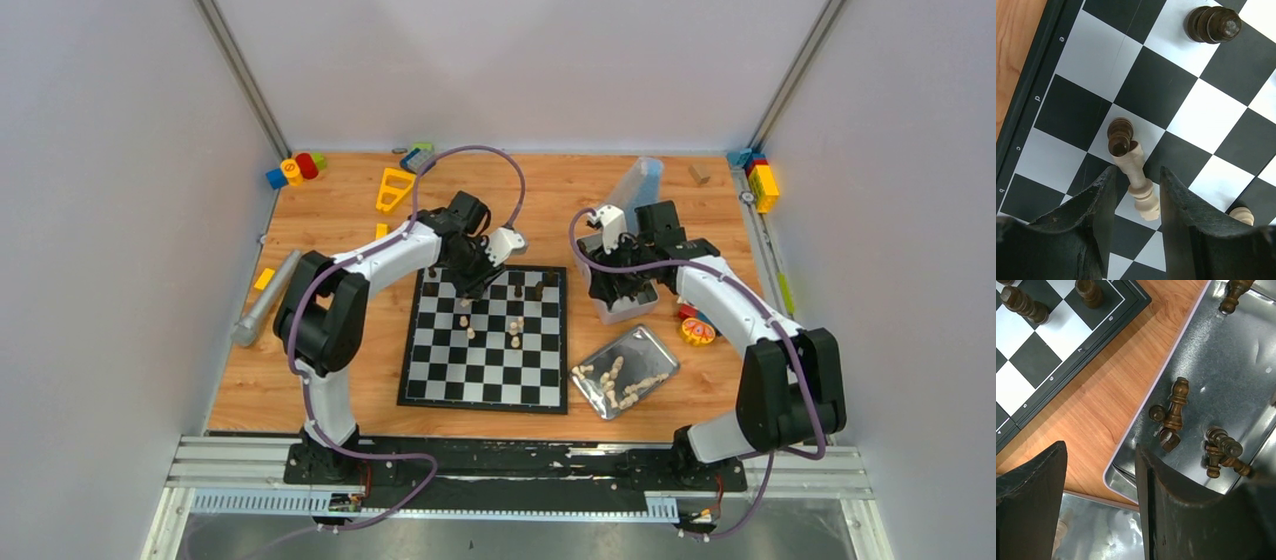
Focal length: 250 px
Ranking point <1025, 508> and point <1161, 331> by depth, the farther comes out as point <1161, 331>.
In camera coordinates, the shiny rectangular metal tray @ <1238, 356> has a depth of 0.220 metres.
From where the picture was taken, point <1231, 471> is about 0.238 metres away.
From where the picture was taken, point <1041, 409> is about 0.216 metres away.
